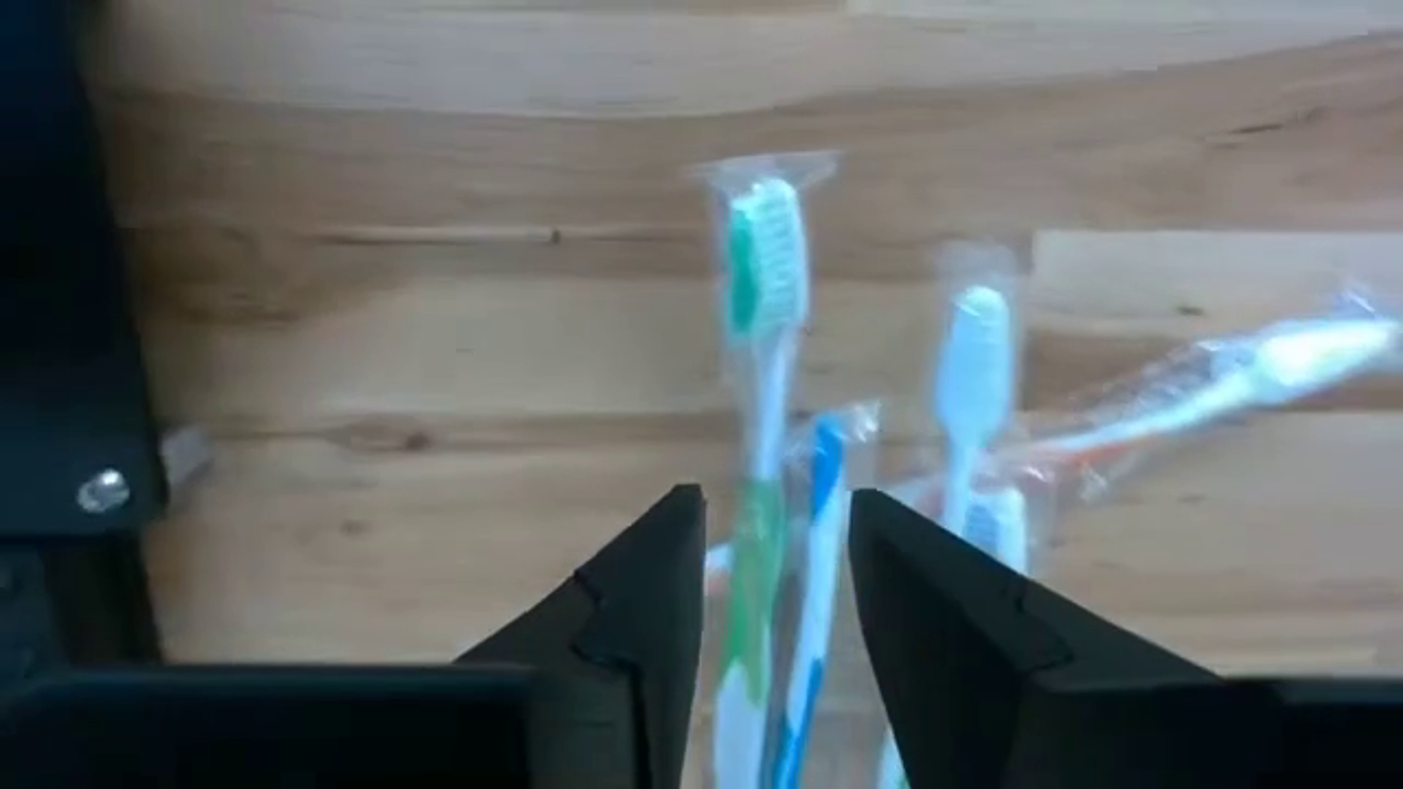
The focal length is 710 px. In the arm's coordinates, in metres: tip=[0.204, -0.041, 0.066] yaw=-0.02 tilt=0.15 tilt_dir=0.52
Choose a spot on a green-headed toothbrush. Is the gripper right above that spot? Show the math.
Green-headed toothbrush: at (763, 286)
Spot straight below the gripper: (712, 406)
Offset right in the image ≈ 0.009 m
Offset up in the image ≈ 0.030 m
Image right, in the arm's axes = (cos(yaw), sin(yaw)) = (cos(-0.02), sin(-0.02)) = (1.000, -0.020)
Image up, in the arm's axes = (-sin(yaw), cos(yaw)) = (0.020, 1.000)
Move = offset right × image right + offset up × image up = 0.009 × (1.000, -0.020) + 0.030 × (0.020, 1.000) = (0.010, 0.030) m
Target = tip + move = (0.204, -0.041) + (0.010, 0.030) = (0.214, -0.011) m
Distance to move = √(0.010² + 0.030²) = 0.032 m
Lined up (within 0.02 m)? 0.032 ≥ 0.02, so no
